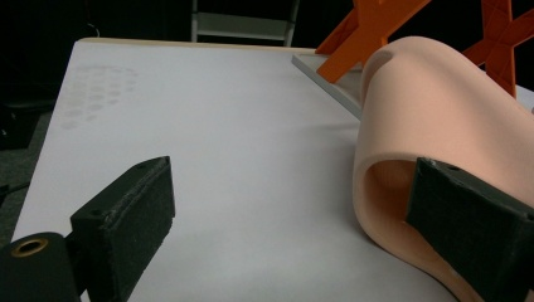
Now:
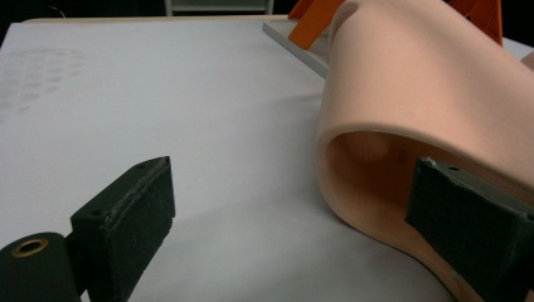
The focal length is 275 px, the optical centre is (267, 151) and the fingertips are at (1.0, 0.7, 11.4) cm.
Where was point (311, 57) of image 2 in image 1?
[337, 90]
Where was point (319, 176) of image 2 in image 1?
[355, 199]
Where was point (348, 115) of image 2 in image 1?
[385, 145]
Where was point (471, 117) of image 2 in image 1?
[489, 155]
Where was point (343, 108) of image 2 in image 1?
[383, 139]
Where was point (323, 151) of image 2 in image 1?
[362, 175]
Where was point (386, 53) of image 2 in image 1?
[416, 96]
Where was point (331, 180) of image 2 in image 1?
[365, 203]
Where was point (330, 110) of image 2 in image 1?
[370, 139]
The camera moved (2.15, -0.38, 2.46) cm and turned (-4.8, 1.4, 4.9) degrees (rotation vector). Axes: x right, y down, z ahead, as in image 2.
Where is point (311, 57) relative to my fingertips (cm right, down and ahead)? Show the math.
In image 1: (337, 90)
Lens distortion: small
Without the rotation = (337, 90) rotated by (4.8, -1.4, -4.9) degrees = (325, 60)
Shift in x = 325 - 311 = 14 px
Pixels from centre = 325 - 267 = 58 px
Depth = (focal length · move right - pixels from centre · move ahead) / shift = (275 · 2.15 - 58 · 2.46) / 14 = (591.25 - 142.68) / 14 = 448.57 / 14 = 32.0 cm
Right of the camera = (x - centre x) · depth / focal length = (311 - 267) · 32.0 / 275 = 5.1 cm
Down from the camera = (y - centre y) · depth / focal length = (57 - 151) · 32.0 / 275 = -10.9 cm
From the fingertips = (right, down, depth) - fingertips = (5.1, -10.9, 32.0) - (1.0, 0.7, 11.4) = (4.1, -11.6, 20.6) cm
Would the fingertips close on that exact spot? no
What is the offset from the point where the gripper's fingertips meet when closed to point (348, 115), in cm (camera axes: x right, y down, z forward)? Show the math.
In image 1: (385, 145)
Lens distortion: small
Without the rotation = (385, 145) rotated by (4.8, -1.4, -4.9) degrees = (376, 112)
Shift in x = 376 - 348 = 28 px
Pixels from centre = 376 - 267 = 109 px
Depth = (focal length · move right - pixels from centre · move ahead) / shift = (275 · 2.15 - 109 · 2.46) / 28 = (591.25 - 268.14) / 28 = 323.11 / 28 = 11.5 cm
Right of the camera = (x - centre x) · depth / focal length = (348 - 267) · 11.5 / 275 = 3.4 cm
Down from the camera = (y - centre y) · depth / focal length = (115 - 151) · 11.5 / 275 = -1.5 cm
From the fingertips = (right, down, depth) - fingertips = (3.4, -1.5, 11.5) - (1.0, 0.7, 11.4) = (2.4, -2.2, 0.1) cm
Would the fingertips close on that exact spot? no
